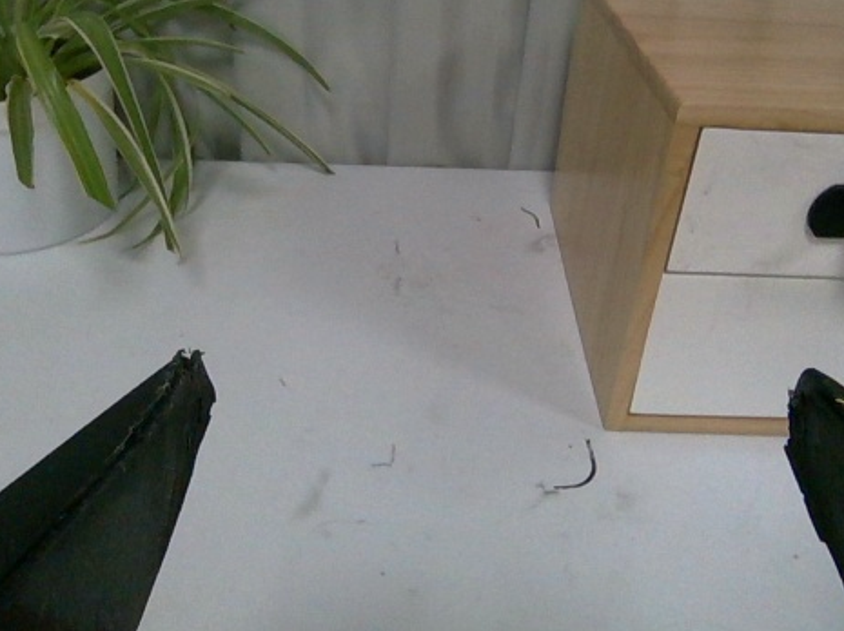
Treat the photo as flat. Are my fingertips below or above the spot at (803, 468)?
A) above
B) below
A
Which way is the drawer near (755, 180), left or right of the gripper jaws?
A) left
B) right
B
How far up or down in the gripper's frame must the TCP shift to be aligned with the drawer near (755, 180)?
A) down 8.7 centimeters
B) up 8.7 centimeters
A
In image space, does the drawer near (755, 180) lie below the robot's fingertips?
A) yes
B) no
B
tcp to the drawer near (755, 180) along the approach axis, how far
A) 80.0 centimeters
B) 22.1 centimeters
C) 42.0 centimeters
B
